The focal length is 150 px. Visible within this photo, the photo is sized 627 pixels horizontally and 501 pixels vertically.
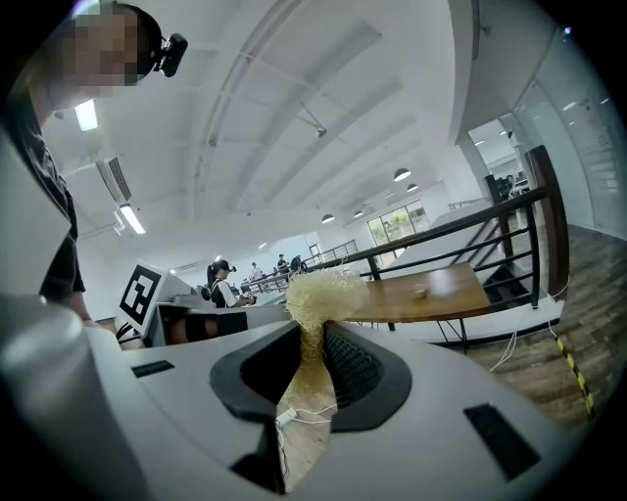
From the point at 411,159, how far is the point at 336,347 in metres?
6.602

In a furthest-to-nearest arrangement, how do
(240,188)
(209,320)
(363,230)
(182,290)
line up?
1. (363,230)
2. (240,188)
3. (182,290)
4. (209,320)

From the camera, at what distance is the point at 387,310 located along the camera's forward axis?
2.462ft

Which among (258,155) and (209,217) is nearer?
(258,155)

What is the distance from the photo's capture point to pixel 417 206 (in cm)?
547.1

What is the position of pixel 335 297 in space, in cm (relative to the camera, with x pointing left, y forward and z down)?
(-1.6, 9.7, 3.4)

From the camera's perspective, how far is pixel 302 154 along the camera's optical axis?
3.510 meters

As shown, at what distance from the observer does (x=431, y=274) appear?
87.3cm

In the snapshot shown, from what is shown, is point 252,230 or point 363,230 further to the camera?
point 363,230

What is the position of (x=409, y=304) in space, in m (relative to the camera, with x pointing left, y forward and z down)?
(-0.541, 0.695, 0.312)

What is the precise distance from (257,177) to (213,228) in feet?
7.374

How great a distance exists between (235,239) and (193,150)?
3.316 metres

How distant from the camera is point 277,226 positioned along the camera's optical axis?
5567mm

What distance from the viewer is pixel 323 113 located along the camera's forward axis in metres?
2.511

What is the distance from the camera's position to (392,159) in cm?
451.2

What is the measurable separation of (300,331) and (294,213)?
6033mm

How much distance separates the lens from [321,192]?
5601mm

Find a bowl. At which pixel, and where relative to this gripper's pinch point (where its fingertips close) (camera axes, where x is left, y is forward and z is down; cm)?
(418, 289), offset (-63.7, 63.3, 18.8)
